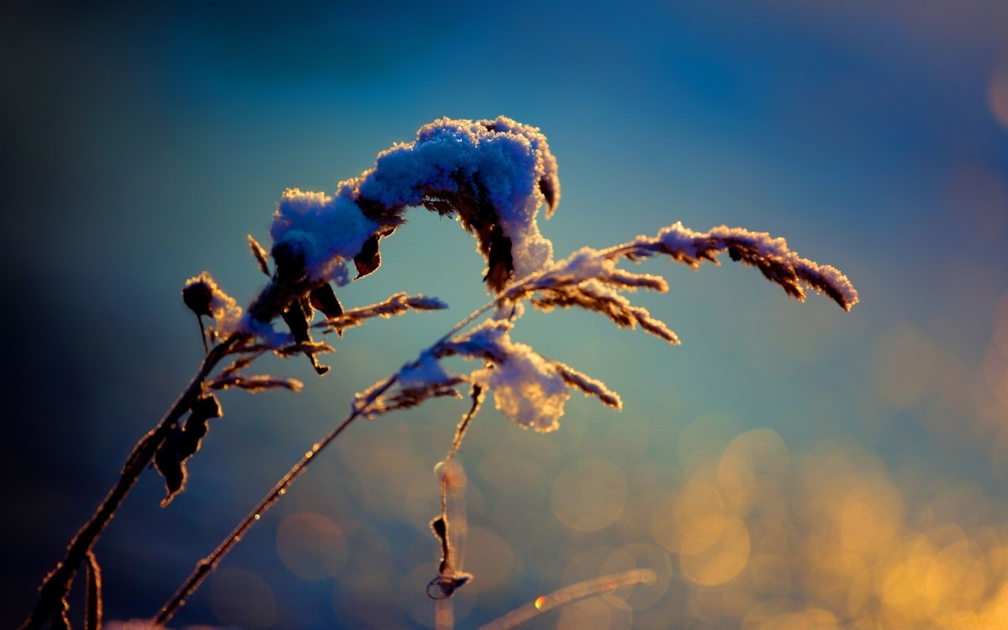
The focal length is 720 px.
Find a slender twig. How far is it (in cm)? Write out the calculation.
Location: (284, 484)
Edges: (151, 620), (496, 300)
Size in pixels = √((496 - 151)² + (620 - 300)²) = 471 px
Physical size ≈ 9.3 cm
Distance = focal length × physical size / size in pixels = 720 × 9.3 / 471 = 14.2 cm
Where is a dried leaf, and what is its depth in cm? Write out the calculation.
Location: (170, 466)
Edges: (168, 431), (170, 502)
Size in pixels = √((170 - 168)² + (502 - 431)²) = 71 px
Physical size ≈ 1.4 cm
Distance = focal length × physical size / size in pixels = 720 × 1.4 / 71 = 14.2 cm
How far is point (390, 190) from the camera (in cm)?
14.9
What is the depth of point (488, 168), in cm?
15.7
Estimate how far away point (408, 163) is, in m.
0.150
